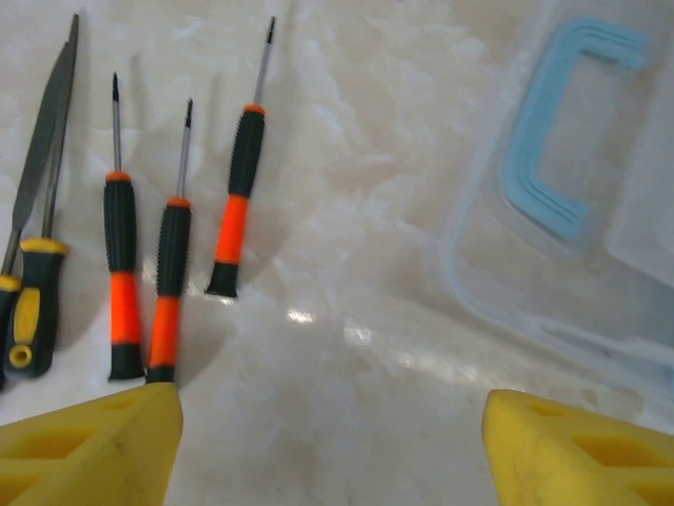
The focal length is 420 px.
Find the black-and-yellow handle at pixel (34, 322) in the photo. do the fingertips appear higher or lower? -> Lower.
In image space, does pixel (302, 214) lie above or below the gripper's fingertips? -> Above.
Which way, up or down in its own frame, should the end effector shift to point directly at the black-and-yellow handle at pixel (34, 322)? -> Down.
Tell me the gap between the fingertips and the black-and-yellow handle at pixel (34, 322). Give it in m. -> 0.150 m.
